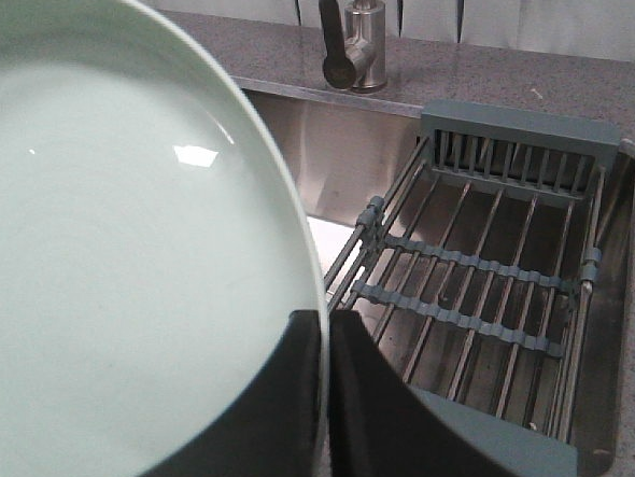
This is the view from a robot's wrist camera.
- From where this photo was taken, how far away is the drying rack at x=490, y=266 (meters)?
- Somewhere near 0.477 m.
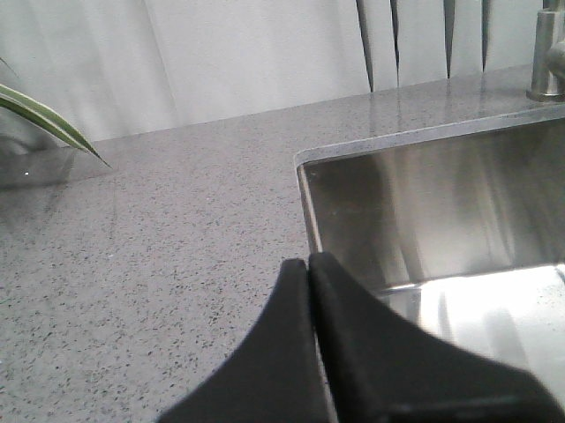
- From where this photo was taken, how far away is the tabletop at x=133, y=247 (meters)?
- Somewhere near 0.352 m.
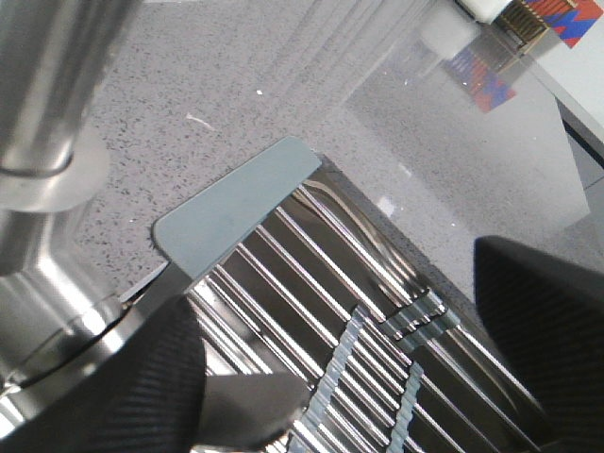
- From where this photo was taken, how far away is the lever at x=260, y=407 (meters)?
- Somewhere near 0.108 m.
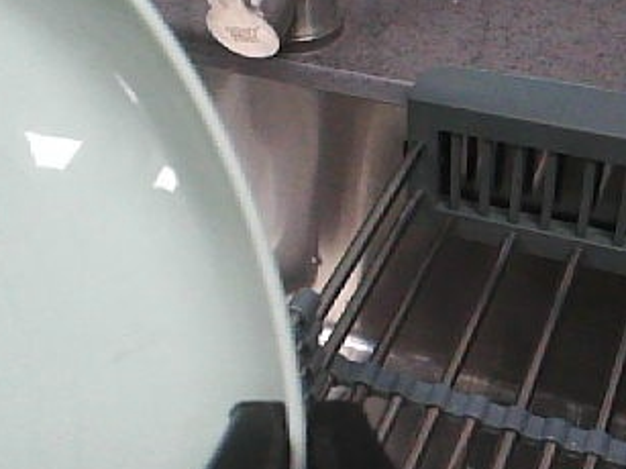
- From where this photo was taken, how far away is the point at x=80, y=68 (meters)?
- Somewhere near 0.157 m.
